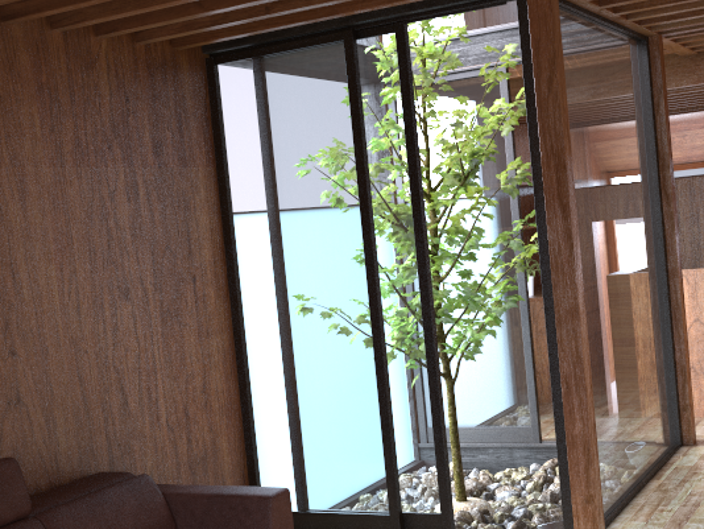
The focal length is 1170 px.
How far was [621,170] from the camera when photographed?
19.7ft

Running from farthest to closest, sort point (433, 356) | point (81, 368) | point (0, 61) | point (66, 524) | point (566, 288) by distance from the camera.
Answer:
point (433, 356)
point (566, 288)
point (81, 368)
point (0, 61)
point (66, 524)

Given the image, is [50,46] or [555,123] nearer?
[50,46]

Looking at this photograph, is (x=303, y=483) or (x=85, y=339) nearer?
(x=85, y=339)

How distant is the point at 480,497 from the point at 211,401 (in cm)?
197

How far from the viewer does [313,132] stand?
530cm

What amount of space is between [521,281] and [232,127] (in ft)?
7.74

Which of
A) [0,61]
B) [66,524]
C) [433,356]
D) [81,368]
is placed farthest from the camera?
[433,356]

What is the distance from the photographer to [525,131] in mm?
9930

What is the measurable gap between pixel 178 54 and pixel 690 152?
19.2 ft

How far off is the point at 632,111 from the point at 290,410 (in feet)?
8.05

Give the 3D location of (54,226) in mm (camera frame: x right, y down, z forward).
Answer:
(-1144, -148, 4430)

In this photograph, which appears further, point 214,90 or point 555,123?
point 214,90

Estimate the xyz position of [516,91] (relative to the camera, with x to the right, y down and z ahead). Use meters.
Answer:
(1.14, -1.20, 8.32)

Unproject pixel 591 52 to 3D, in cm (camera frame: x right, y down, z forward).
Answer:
(112, -99, 562)

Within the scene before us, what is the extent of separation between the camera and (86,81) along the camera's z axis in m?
4.68

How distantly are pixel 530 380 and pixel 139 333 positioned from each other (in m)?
3.00

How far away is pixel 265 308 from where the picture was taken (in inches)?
215

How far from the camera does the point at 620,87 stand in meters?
6.10

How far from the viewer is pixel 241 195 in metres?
5.49

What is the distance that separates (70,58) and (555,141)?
1971 millimetres

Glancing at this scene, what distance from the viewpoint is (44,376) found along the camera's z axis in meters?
4.31

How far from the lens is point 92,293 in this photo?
4.61 meters
